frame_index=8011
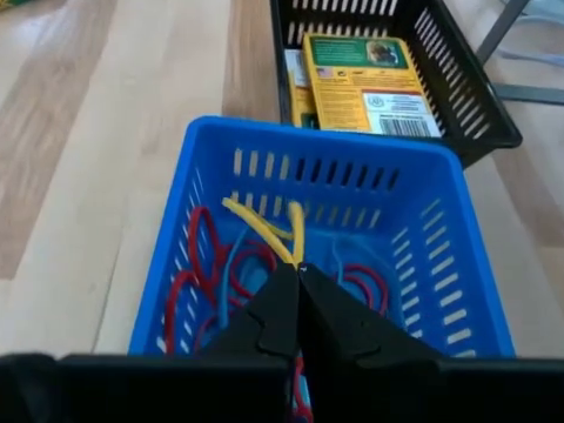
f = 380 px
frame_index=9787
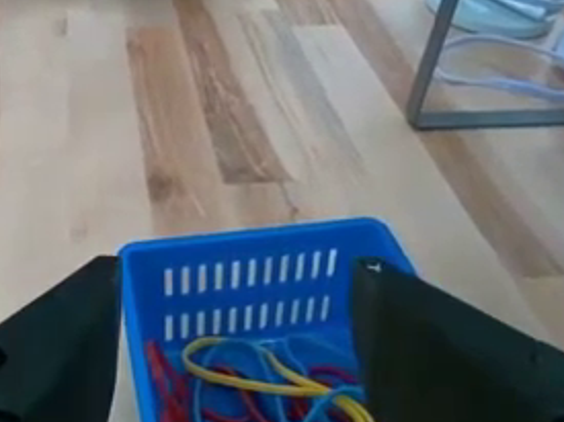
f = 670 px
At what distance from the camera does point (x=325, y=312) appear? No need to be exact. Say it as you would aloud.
Twelve inches.
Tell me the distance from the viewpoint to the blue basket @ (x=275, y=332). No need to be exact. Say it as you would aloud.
Twelve inches.
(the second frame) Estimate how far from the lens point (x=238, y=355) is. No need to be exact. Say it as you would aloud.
Eleven inches.
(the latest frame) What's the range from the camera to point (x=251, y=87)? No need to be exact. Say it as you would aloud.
Eighteen inches.
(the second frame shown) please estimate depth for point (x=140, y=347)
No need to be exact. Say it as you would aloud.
Nine inches.
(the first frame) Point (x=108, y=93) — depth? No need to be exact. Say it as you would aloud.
Nine inches.
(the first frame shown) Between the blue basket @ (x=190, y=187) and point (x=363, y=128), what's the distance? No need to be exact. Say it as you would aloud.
Four inches.
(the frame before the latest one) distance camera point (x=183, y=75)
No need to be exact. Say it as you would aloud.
Ten inches.
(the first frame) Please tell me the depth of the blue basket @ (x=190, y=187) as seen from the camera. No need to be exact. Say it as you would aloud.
Six inches.
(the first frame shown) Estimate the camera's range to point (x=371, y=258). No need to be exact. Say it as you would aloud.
Eight inches.
